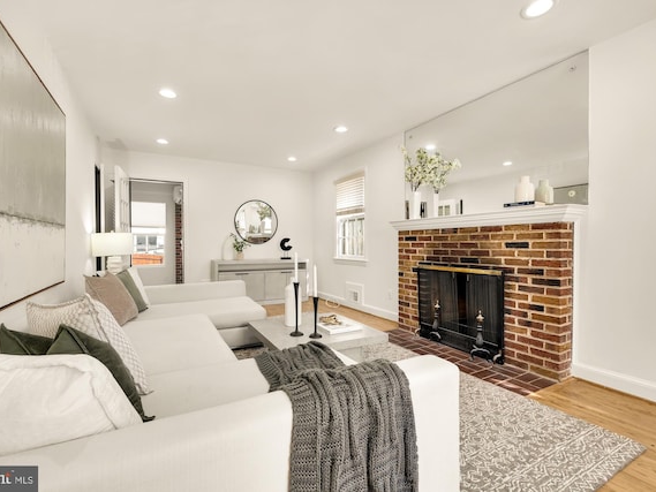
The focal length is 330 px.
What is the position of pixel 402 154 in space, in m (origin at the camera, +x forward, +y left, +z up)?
(4.12, -0.94, 1.15)

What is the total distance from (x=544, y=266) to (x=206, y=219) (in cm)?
474

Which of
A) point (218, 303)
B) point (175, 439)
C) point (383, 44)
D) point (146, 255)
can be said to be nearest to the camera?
point (175, 439)

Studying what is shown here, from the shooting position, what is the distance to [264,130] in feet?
13.2

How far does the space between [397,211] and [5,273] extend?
3679 mm

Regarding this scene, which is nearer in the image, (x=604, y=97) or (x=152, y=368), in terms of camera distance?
(x=152, y=368)

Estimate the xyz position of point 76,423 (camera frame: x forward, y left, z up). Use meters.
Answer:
(0.73, 0.56, -0.40)

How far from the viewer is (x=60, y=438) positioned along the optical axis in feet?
2.33

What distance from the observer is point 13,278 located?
145 cm

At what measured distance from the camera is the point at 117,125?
3.79 m

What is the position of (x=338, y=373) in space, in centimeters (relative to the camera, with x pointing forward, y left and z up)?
(99, -3, -39)

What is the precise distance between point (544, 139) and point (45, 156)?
350 cm

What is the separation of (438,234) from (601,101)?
5.45ft

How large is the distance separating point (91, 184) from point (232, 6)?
2.69m

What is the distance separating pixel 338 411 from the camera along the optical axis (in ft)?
2.88

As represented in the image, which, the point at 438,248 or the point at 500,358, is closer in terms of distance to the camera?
the point at 500,358

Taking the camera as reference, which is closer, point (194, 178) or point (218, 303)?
point (218, 303)

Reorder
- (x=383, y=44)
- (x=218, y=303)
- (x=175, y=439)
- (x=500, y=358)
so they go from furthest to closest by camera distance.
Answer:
1. (x=218, y=303)
2. (x=500, y=358)
3. (x=383, y=44)
4. (x=175, y=439)

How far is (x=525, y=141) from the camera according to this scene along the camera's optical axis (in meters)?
2.80

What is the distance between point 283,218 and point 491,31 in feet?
14.6

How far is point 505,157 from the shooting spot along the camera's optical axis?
117 inches

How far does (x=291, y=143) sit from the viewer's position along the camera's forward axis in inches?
179

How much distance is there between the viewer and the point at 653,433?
1778mm
